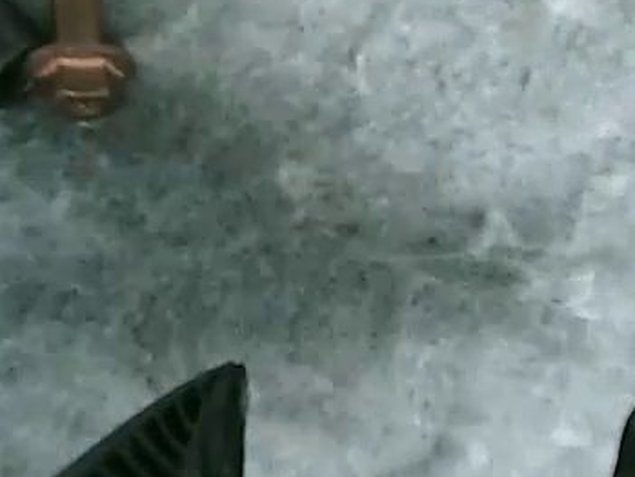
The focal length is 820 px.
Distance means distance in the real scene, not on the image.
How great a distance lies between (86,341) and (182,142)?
4.3cm

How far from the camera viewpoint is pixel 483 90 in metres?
0.164

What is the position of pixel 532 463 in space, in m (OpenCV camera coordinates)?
(0.040, 0.042, 0.155)

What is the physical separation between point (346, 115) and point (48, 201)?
2.42 inches

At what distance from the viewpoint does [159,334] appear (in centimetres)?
15.8

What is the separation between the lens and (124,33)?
0.166 meters

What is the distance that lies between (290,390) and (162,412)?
0.049 meters

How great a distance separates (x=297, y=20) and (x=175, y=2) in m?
0.025

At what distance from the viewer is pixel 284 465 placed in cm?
15.5

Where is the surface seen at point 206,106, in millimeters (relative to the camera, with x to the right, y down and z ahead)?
(-22, -26, 164)

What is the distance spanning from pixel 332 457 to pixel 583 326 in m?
0.054

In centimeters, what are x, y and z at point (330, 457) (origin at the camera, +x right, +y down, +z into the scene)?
(0.2, 4.1, 15.5)

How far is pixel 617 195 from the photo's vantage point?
0.161m

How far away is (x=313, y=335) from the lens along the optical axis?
0.518 feet

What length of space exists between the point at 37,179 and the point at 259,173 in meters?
0.044

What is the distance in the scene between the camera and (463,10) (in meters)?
0.166

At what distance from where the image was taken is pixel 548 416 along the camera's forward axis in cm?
15.6

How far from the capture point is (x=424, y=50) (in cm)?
16.5
